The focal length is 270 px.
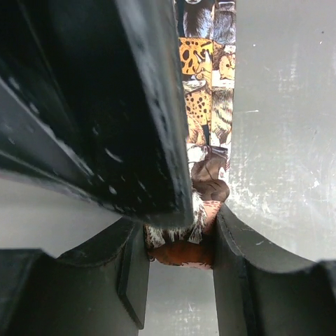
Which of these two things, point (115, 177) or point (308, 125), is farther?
point (308, 125)

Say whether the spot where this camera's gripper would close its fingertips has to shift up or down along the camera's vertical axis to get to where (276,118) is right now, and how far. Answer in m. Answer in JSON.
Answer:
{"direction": "up", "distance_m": 0.046}

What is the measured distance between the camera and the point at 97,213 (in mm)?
153

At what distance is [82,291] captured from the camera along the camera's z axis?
5.2cm

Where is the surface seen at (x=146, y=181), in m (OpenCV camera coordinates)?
(-0.005, 0.003, 0.069)

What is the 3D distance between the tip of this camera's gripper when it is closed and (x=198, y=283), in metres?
0.05

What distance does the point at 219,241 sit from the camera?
0.11 meters

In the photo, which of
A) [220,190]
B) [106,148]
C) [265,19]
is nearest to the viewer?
[106,148]

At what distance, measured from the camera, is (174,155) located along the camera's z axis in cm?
6.3

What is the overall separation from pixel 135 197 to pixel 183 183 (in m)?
0.01

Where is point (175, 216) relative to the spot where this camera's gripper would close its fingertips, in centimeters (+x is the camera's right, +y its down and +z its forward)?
(-0.5, -0.5, -6.9)

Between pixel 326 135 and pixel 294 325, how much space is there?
129 mm

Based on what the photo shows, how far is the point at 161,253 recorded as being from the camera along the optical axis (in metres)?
0.12

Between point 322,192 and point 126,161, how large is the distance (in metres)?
0.13

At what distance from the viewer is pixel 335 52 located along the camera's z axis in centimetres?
14.2

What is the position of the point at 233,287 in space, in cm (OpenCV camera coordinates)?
(1.9, 3.4, 7.7)

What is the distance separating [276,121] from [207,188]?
60 mm

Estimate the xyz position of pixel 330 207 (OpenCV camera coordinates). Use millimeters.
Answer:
(91, 22, 148)

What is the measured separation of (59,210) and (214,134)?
0.312 feet

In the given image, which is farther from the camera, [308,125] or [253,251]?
[308,125]

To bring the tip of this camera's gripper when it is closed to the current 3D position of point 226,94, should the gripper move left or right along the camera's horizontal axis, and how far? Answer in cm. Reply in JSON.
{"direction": "right", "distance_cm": 2.1}

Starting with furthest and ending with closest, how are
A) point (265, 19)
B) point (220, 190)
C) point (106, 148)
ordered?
point (265, 19)
point (220, 190)
point (106, 148)

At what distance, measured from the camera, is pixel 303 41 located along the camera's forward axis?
142 millimetres

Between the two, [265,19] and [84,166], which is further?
[265,19]

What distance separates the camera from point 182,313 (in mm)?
156

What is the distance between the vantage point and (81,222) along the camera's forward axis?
0.15 meters

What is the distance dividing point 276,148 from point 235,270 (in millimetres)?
92
